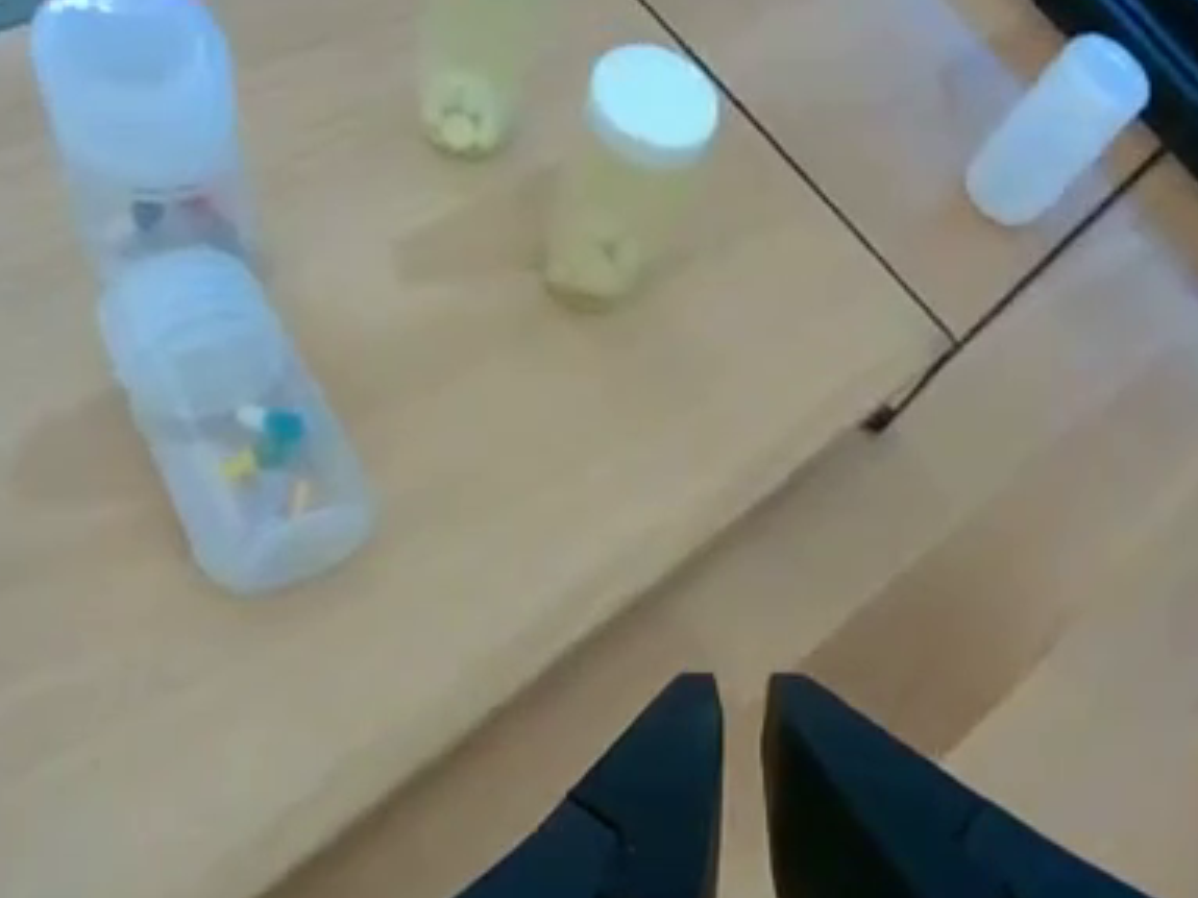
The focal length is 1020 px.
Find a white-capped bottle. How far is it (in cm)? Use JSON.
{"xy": [627, 186], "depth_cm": 21.4}
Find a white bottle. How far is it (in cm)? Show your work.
Location: (1080, 104)
Opposite edges: (1021, 101), (1091, 163)
Apparent size = sqrt((1091 - 1021)**2 + (163 - 101)**2) = 94 px
True size ~ 3.3 cm
Depth = focal length * true size / apparent size = 1020 * 3.3 / 94 = 35.8 cm
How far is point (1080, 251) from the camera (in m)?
0.385
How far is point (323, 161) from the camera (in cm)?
24.7
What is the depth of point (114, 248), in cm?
20.9
